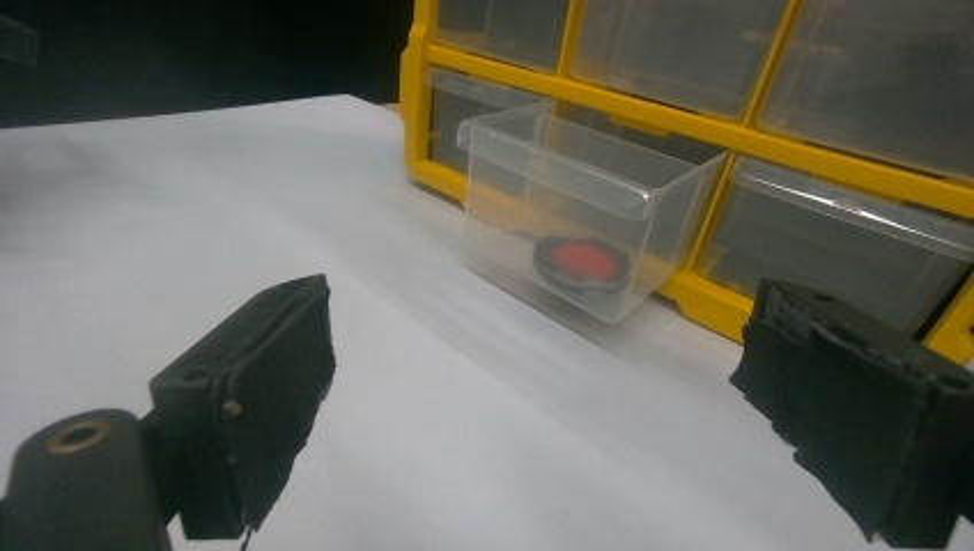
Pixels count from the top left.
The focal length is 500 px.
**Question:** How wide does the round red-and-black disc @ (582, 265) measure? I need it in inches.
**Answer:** About 1 inch, judging by the image.

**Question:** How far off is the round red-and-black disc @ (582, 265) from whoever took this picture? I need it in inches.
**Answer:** Somewhere near 11 inches.

